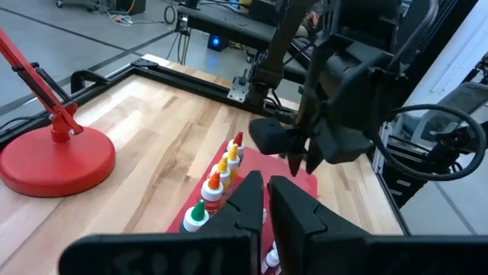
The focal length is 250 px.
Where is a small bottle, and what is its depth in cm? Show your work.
Position in the image: (212, 187)
Endpoints: (202, 196), (223, 190)
Span in pixels = √((223 − 202)² + (196 − 190)²) = 22 px
True span ≈ 2.7 cm
Depth = focal length × true span / span in pixels = 250 × 2.7 / 22 = 30.7 cm
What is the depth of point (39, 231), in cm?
30.5
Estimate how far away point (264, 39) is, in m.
1.001
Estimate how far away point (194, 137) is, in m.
0.554
